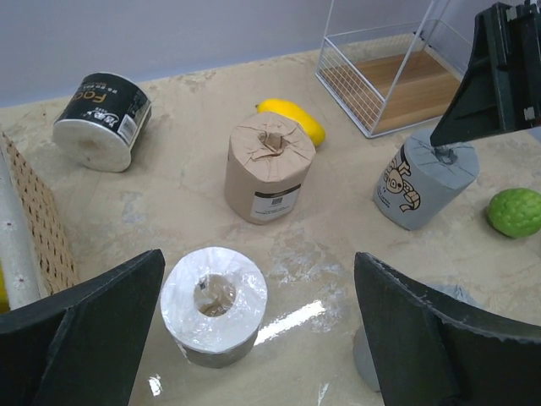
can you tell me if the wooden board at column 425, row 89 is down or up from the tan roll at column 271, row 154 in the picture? Up
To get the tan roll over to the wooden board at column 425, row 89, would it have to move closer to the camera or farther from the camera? Farther
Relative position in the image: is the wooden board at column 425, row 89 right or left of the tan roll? Right
